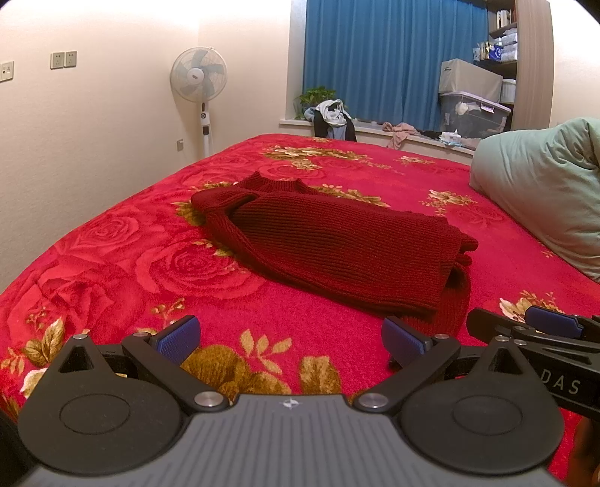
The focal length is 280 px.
Question: Find the distance between the spot at [201, 188] and the camera. Measure in inches. Leave out the unit.
Answer: 28

Question: If I'm looking through this camera, how far away is the spot at [132, 39], in inches? Leave out the unit.
Answer: 45

Question: Is it the case that the spot at [139, 221] is closer to the camera than the spot at [407, 395]? Yes or no?
Answer: No

Question: Need the closer of the spot at [465, 368] and the spot at [242, 250] to the camera.
Answer: spot at [465, 368]

Question: i need the depth for the spot at [480, 298]
Measure in inches. Leave out the unit.
Answer: 15

Question: Find the real distance, not the image one, between the spot at [132, 39] and the spot at [139, 221]. Measure in inches. Leave out the unit.
Answer: 60

Question: I'd like to know the distance between the spot at [242, 250] and the spot at [480, 298]. Measure in inches. Leave out the unit.
Answer: 15

